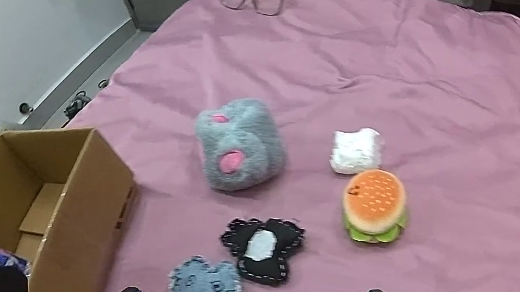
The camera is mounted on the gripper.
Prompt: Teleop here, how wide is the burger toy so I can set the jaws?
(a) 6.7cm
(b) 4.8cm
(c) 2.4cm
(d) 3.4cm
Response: b

